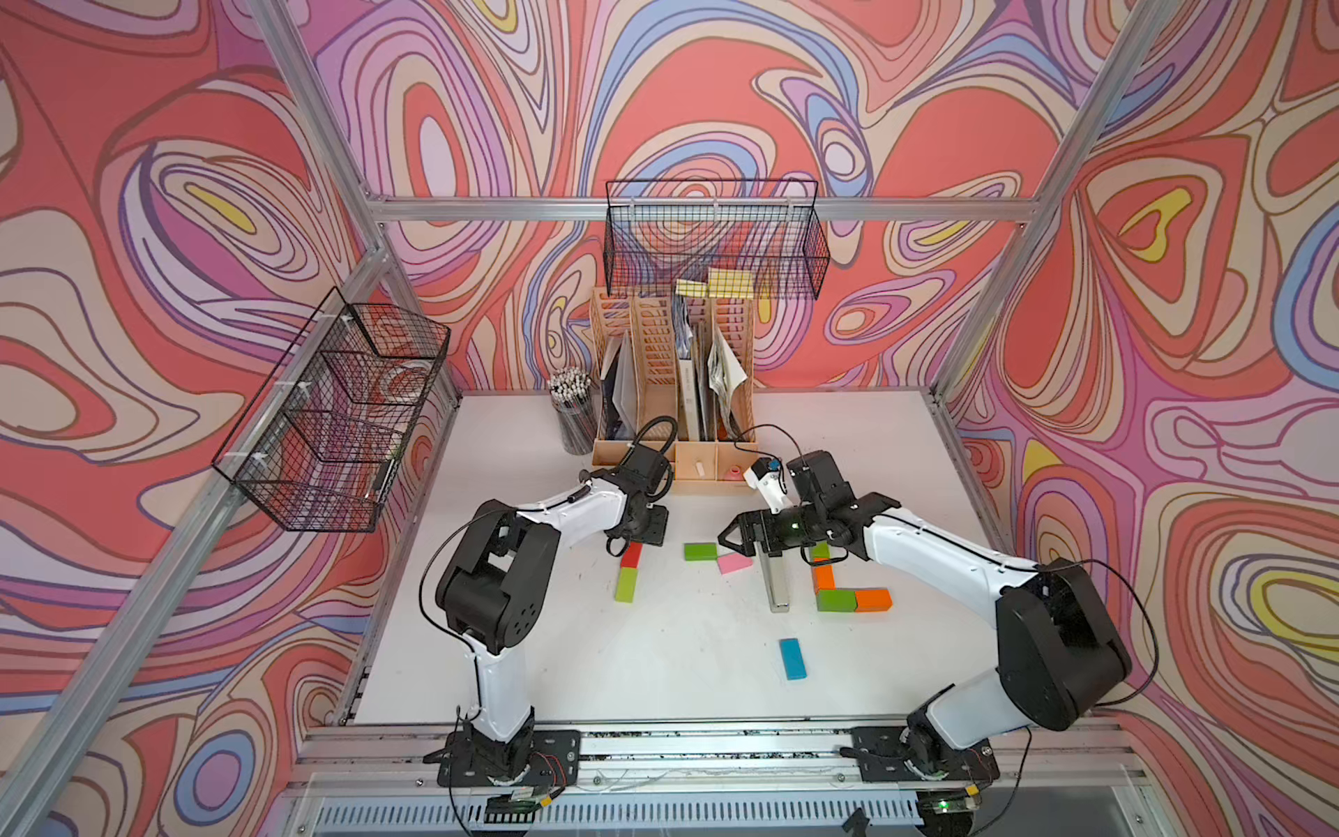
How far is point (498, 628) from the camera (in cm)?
49.6
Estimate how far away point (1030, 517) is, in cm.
96.7
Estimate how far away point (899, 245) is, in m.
1.003
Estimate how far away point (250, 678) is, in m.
0.673
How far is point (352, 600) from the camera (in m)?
0.885
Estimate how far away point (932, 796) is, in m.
0.730
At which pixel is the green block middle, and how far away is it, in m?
(701, 550), 0.948 m
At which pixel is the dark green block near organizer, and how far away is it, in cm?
(828, 601), 90.2 cm
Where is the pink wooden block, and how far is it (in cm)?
(728, 564), 94.0 cm
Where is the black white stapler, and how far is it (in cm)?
(775, 567), 90.6 cm
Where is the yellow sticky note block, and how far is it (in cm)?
(742, 288), 85.3 cm
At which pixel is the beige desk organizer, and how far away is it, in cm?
(679, 373), 87.5 cm
